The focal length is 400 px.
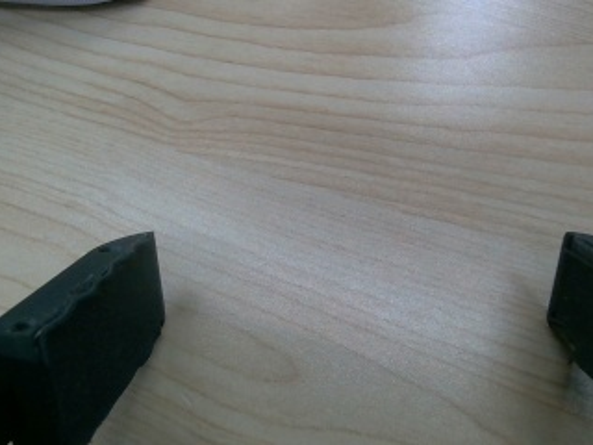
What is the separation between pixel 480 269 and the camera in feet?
0.33

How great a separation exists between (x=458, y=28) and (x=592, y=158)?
0.06m

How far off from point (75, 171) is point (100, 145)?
0.035 ft

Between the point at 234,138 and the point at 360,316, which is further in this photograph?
the point at 234,138

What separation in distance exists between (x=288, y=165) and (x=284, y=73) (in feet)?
0.12

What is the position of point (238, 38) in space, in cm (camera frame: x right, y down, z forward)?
(-2.0, -6.5, 14.3)

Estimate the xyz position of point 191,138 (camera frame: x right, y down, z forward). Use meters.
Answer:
(-0.031, -0.026, 0.124)

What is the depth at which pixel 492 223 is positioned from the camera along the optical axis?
0.11m

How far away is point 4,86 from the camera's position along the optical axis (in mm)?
138

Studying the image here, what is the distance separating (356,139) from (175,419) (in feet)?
0.29

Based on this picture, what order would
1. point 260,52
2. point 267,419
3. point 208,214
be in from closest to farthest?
point 267,419
point 208,214
point 260,52

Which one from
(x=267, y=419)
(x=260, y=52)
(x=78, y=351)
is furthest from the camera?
(x=260, y=52)

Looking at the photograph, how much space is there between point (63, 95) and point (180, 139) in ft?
0.15

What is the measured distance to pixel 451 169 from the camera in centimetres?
11.5

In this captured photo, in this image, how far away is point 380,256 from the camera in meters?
0.10

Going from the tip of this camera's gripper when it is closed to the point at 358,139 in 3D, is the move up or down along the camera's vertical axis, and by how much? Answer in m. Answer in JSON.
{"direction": "up", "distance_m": 0.031}

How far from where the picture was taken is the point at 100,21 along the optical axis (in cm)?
15.0

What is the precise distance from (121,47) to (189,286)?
0.306 feet

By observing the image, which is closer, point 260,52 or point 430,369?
point 430,369

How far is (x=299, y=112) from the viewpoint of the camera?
127mm

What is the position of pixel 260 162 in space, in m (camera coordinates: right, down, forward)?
(-0.010, -0.018, 0.119)

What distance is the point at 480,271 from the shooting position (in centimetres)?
10.1

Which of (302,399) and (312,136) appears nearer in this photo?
(302,399)

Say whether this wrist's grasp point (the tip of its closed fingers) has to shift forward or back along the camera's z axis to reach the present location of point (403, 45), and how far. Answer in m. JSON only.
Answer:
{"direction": "forward", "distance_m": 0.026}

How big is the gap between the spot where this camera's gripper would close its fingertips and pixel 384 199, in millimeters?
16

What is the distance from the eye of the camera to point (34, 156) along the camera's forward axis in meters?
0.12

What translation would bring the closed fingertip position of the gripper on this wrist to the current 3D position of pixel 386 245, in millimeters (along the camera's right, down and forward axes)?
(8, 0, -6)
